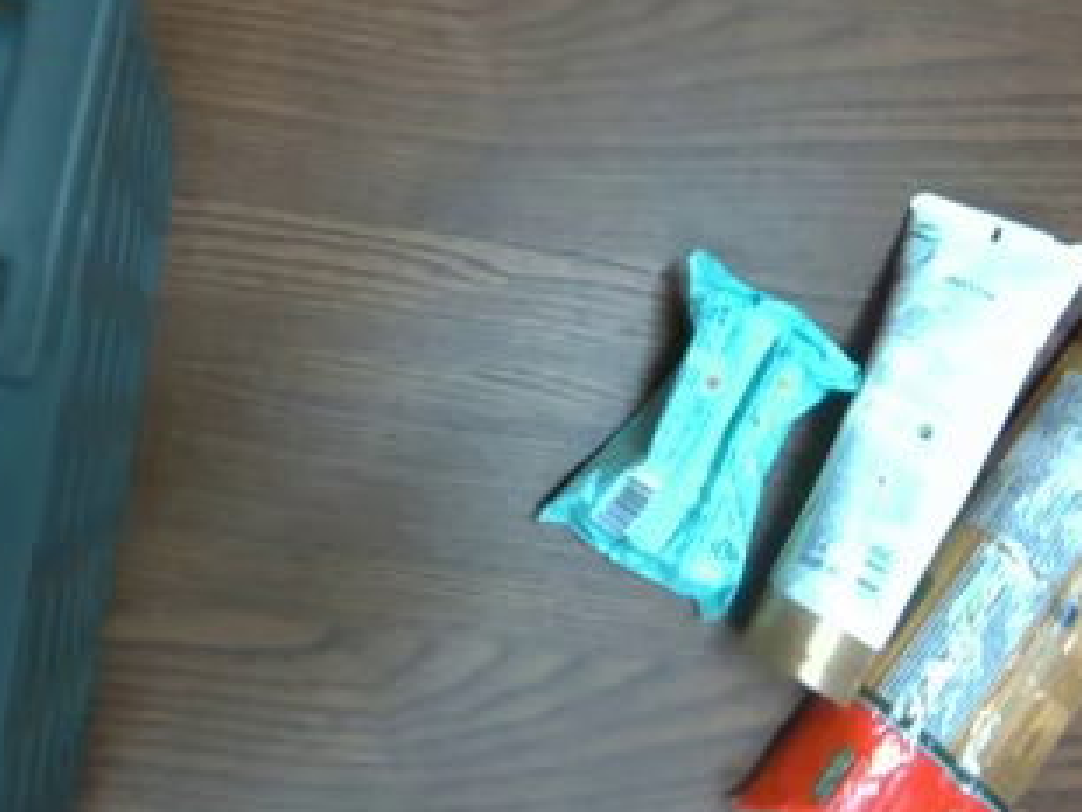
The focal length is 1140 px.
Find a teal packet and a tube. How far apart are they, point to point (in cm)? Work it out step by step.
Teal packet: at (660, 502), depth ≈ 43.9 cm
Tube: at (992, 274), depth ≈ 46.6 cm
Offset across the image ≈ 16.6 cm
Depth offset = 46.6 - 43.9 = 2.7 cm
Total distance = sqrt(offset across the image^2 + depth offset^2) = sqrt(16.6^2 + 2.7^2) = 16.8 cm
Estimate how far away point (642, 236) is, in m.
0.483
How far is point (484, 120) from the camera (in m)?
0.483
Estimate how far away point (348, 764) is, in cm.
44.5
